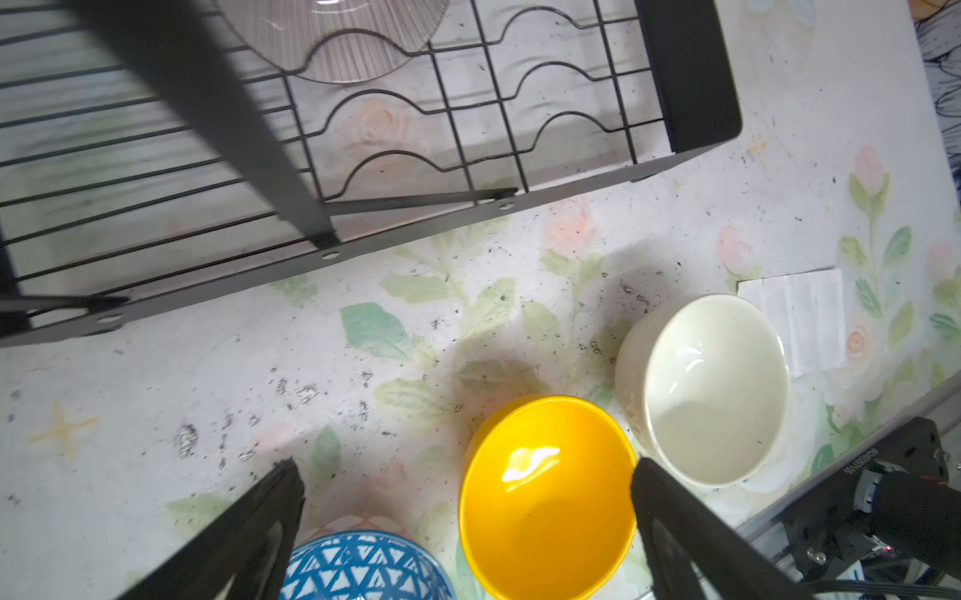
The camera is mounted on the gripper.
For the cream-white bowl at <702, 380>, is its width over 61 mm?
yes

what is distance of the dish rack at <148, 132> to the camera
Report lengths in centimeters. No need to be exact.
about 20 cm

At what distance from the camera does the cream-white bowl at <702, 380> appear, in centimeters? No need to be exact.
about 26 cm

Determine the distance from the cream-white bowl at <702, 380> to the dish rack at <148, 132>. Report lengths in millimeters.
about 404 mm

